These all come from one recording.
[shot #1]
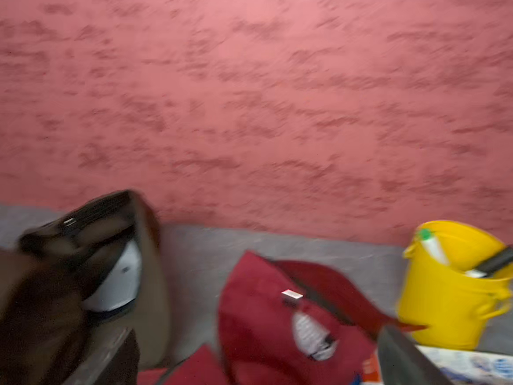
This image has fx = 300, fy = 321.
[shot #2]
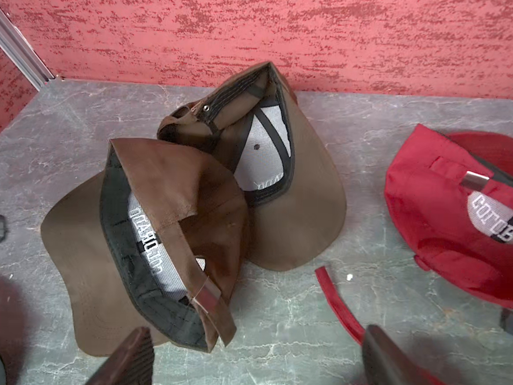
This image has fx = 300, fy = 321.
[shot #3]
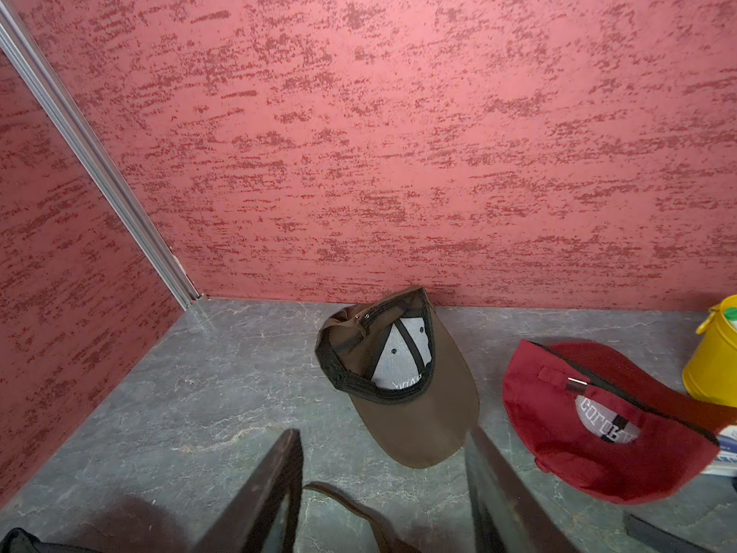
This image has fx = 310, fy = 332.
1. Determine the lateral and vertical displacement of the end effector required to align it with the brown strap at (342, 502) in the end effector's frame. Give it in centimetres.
5.0 left, then 31.2 down
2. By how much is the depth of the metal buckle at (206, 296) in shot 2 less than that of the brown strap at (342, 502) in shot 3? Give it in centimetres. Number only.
14.4
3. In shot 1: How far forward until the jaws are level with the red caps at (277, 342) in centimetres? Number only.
17.0
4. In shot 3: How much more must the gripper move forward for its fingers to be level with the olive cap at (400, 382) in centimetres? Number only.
29.8
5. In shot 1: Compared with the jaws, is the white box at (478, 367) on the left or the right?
right
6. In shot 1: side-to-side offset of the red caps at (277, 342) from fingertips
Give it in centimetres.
2.4 right
